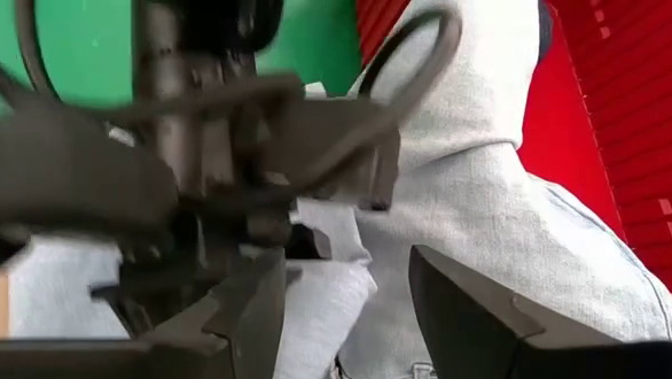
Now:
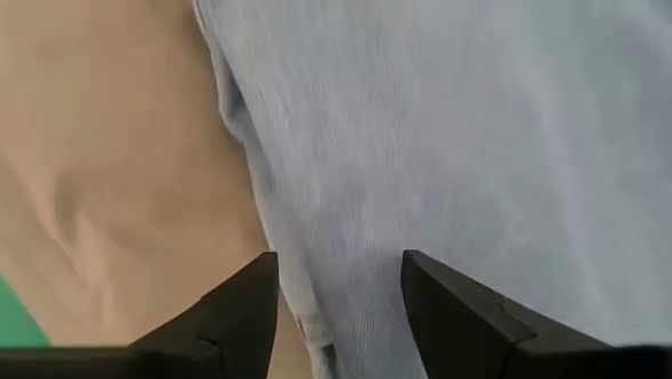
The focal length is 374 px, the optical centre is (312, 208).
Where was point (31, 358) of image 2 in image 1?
on the gripper
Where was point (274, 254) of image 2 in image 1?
on the gripper
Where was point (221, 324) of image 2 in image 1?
on the gripper
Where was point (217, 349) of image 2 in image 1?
on the gripper
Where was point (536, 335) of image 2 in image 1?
on the gripper
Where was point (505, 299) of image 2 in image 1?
on the gripper
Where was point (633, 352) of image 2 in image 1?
on the gripper
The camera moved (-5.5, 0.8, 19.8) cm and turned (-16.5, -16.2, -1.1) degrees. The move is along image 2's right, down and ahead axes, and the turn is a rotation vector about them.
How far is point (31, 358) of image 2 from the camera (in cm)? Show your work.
In image 1: it moves with the camera, so can't triangulate
Estimated depth ~ 3.5 cm
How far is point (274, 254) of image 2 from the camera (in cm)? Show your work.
In image 1: it moves with the camera, so can't triangulate
Estimated depth ~ 9.9 cm
